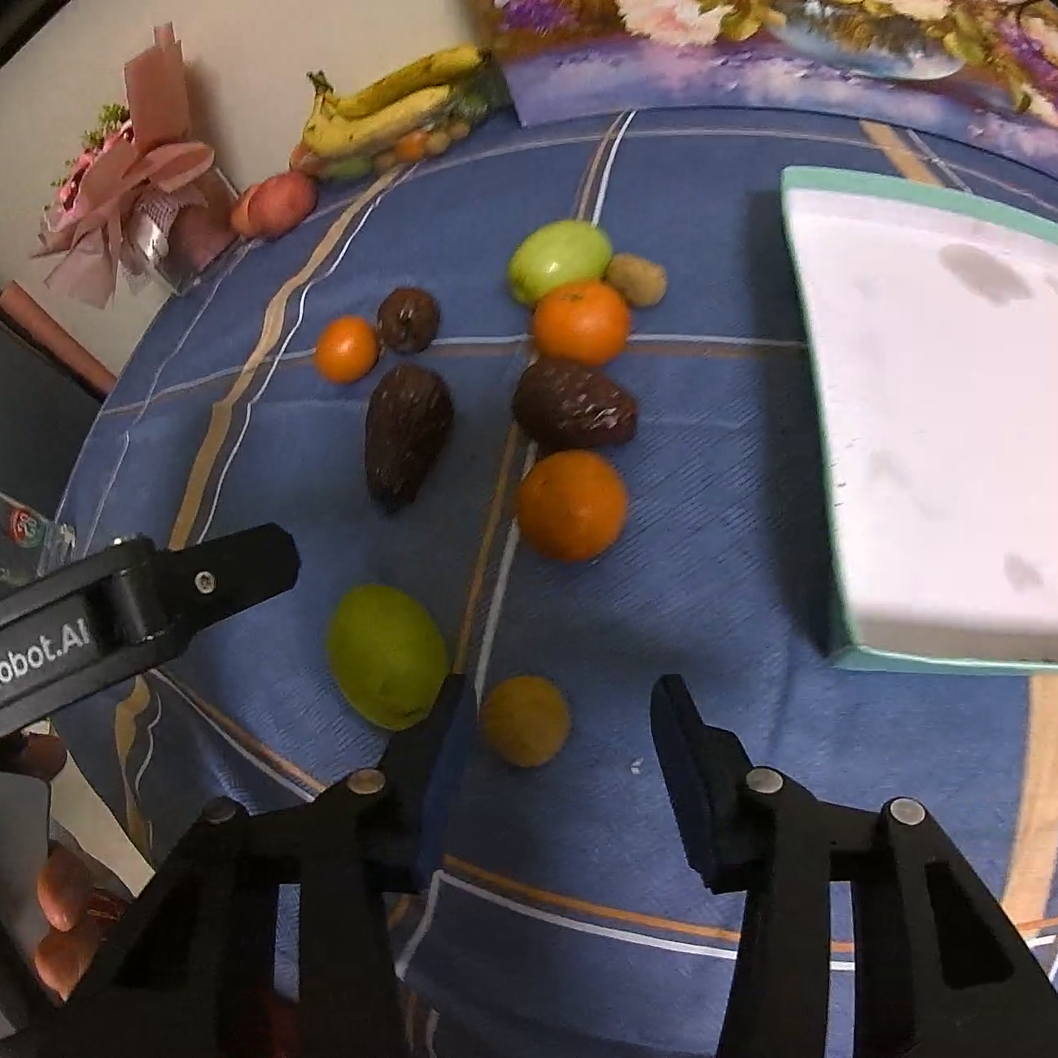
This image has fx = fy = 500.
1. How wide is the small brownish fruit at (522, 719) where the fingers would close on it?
About 28 mm.
